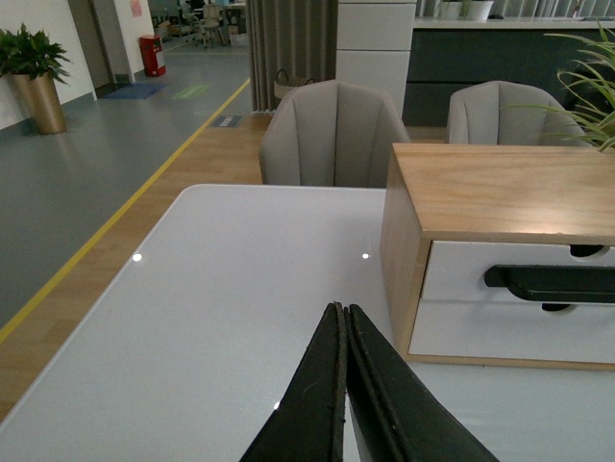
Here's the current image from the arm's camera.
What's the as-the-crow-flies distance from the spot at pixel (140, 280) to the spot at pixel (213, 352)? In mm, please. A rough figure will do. About 217 mm
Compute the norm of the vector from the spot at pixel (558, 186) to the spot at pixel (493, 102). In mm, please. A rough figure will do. About 769 mm
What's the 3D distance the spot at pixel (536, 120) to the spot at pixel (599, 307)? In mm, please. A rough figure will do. About 833 mm
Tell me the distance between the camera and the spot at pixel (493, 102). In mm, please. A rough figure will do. About 1121 mm
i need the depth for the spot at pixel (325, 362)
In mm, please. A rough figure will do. About 76 mm
